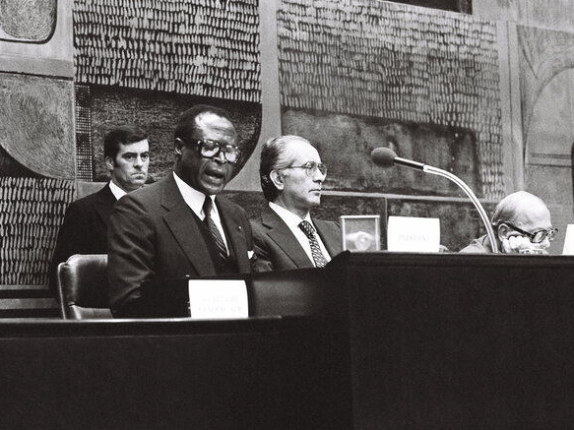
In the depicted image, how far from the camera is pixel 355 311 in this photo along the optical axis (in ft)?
14.8

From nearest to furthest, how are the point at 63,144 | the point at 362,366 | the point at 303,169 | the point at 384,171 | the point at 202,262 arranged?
the point at 362,366 < the point at 202,262 < the point at 303,169 < the point at 63,144 < the point at 384,171

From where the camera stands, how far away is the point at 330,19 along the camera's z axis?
38.6 ft

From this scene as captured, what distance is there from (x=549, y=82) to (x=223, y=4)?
3185mm

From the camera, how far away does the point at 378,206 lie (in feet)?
38.7

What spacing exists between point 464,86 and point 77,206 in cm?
400

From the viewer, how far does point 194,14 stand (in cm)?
1074

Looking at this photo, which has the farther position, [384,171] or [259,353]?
[384,171]

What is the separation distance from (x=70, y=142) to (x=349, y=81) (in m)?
2.52

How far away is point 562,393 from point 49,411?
127 cm

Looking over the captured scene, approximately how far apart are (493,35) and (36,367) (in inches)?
350

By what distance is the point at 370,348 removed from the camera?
4.53 metres

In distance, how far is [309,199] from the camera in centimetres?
805

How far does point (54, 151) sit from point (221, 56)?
1494 mm

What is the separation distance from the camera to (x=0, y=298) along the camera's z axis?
9332 mm

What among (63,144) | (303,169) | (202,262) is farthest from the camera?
(63,144)

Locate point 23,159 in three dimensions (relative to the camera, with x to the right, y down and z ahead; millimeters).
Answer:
(-1175, -246, 9531)

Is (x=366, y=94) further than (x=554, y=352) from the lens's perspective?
Yes

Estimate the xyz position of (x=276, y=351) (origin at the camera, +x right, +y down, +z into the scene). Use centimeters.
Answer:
(-3, 32, 498)

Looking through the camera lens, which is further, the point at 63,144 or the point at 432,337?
the point at 63,144

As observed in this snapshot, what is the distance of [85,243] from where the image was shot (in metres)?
9.12

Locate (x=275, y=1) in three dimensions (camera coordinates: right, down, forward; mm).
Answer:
(-63, -1135, 11389)

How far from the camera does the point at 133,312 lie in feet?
20.0
